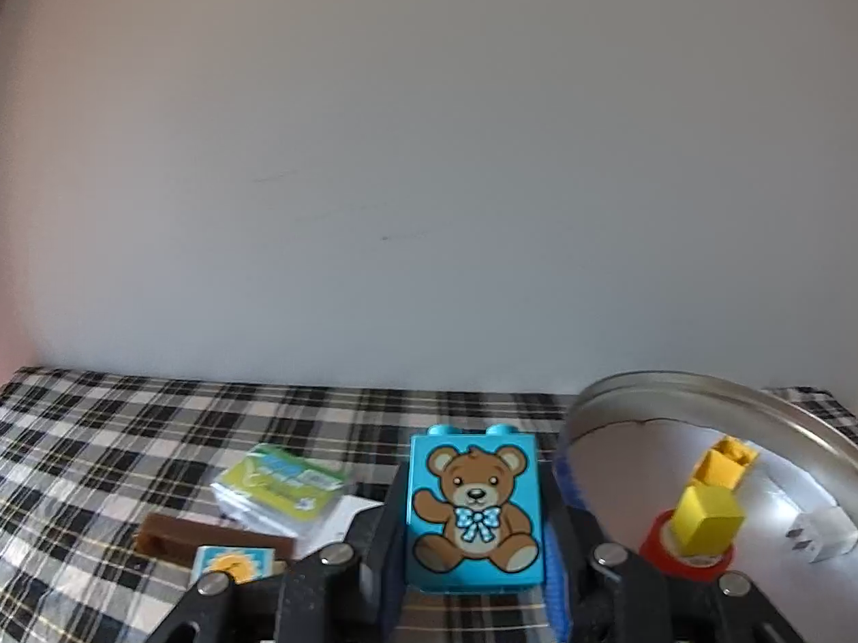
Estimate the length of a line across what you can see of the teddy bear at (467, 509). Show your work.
Actual span ~ 2.5 cm
Opposite edges: (414, 509), (521, 509)
Apparent span = 521 - 414 = 107 px
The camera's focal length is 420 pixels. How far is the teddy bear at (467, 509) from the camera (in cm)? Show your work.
Depth = focal length * actual span / apparent span = 420 * 2.5 / 107 = 9.8 cm
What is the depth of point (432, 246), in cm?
33.8
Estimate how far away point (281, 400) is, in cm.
34.1
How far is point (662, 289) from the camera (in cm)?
37.6
